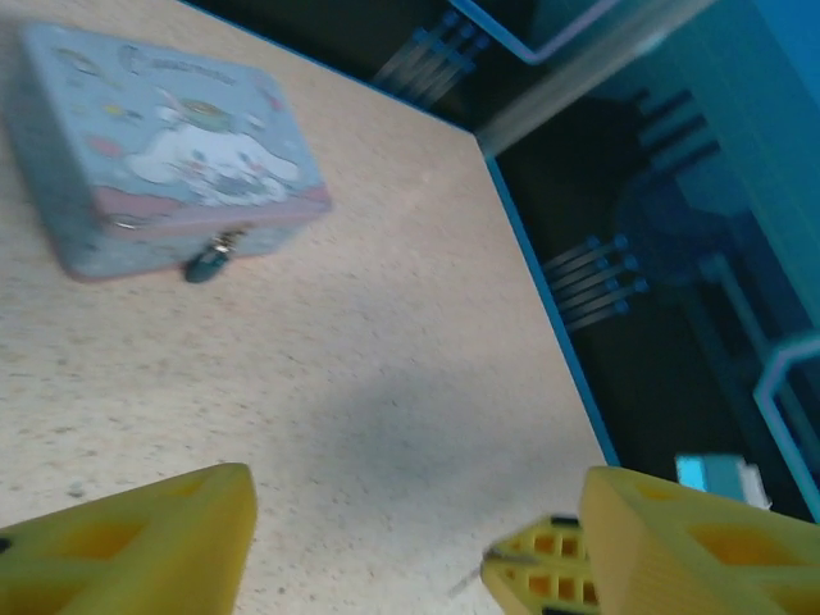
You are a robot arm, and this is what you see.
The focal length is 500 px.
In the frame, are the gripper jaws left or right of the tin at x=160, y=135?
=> right
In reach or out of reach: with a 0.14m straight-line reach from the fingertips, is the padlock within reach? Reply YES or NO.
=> NO
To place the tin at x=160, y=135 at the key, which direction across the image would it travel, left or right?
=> right
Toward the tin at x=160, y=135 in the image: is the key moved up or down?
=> up
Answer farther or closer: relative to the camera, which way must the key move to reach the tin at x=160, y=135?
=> closer
